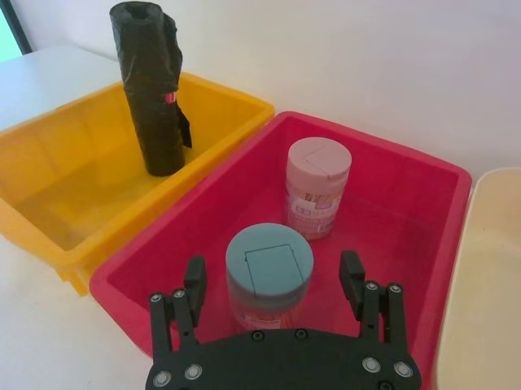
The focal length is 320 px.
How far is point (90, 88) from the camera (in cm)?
49.8
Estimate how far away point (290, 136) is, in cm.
32.5
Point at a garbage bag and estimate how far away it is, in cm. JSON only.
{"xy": [149, 53], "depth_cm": 25.7}
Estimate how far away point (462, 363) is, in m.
0.222
